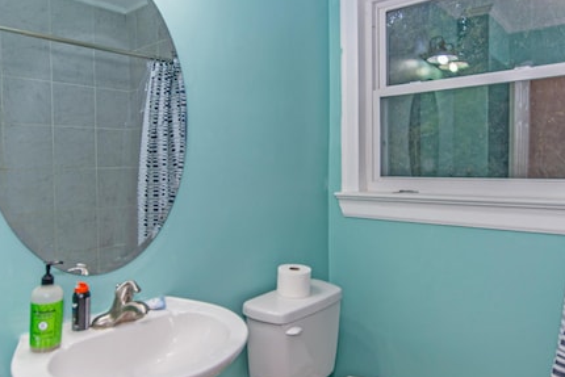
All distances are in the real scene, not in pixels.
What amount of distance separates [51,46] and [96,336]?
76 cm

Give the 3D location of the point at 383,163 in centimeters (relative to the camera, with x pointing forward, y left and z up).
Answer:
(191, -45, 12)

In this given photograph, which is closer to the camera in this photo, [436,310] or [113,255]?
[113,255]

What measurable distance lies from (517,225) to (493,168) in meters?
0.26

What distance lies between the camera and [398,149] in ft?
6.11

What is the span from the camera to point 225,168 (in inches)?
59.0

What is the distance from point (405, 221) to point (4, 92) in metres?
1.43

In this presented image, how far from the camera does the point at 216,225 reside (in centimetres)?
148

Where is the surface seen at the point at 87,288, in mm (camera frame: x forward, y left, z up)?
(1099, 512, -261)

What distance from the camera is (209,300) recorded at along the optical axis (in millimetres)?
1458

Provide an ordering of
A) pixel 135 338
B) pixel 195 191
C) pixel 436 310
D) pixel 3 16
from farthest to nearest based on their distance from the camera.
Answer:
pixel 436 310
pixel 195 191
pixel 135 338
pixel 3 16

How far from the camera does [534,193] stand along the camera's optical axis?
5.00ft

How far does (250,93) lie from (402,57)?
0.73 metres

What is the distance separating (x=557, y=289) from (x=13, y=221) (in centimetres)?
163

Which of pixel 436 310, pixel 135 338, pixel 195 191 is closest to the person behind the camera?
pixel 135 338

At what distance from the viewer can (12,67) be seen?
3.26ft

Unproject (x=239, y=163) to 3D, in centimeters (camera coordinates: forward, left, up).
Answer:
(155, 16, 9)

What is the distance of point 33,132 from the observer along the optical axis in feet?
3.42

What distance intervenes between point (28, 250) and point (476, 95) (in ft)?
5.25

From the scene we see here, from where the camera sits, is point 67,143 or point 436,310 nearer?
point 67,143

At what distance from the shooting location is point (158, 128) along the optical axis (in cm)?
130

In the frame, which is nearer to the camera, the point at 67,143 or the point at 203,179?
the point at 67,143

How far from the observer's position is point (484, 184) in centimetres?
164
